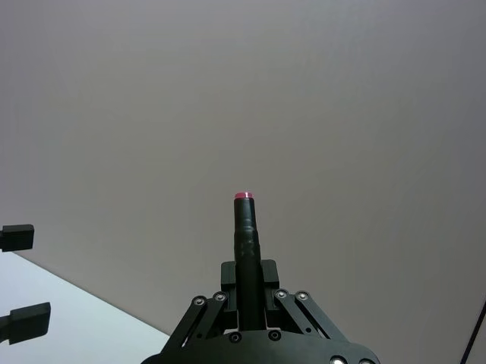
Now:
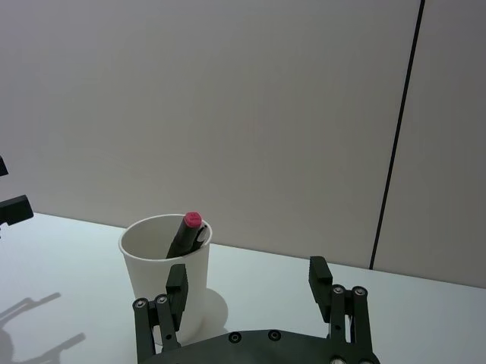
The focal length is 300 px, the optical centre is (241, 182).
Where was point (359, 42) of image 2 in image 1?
[471, 200]
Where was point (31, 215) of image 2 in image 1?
[46, 330]
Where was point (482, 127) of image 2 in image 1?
out of view
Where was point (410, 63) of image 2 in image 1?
out of view
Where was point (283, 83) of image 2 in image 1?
[368, 216]
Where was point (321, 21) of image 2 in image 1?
[431, 167]
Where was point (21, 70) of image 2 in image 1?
[82, 116]
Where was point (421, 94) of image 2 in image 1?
out of view
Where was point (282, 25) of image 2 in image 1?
[384, 157]
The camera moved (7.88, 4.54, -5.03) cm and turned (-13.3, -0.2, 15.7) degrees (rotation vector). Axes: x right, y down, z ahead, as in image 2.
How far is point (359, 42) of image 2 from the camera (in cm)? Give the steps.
Match in image 1: (471, 200)
Lens distortion: small
Corrected for the turn = (471, 200) rotated by (13.3, 0.2, -15.7) degrees = (468, 64)
Disparity in x = 468 - 359 = 109 px
Pixels from centre = 468 - 241 = 227 px
Depth = (focal length · move right - pixels from centre · move ahead) / disparity = (300 · 7.88 - 227 · (-5.03)) / 109 = (2364 - (-1141.81)) / 109 = 3505.81 / 109 = 32.2 cm
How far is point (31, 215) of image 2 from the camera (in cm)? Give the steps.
Match in image 1: (46, 330)
Lens distortion: small
Corrected for the turn = (46, 330) rotated by (13.3, 0.2, -15.7) degrees = (100, 293)
Disparity in y = 293 - 215 = 78 px
Pixels from centre = 293 - 182 = 111 px
Depth = (focal length · move down - pixels from centre · move ahead) / disparity = (300 · 4.54 - 111 · (-5.03)) / 78 = (1362 - (-558.33)) / 78 = 1920.33 / 78 = 24.6 cm
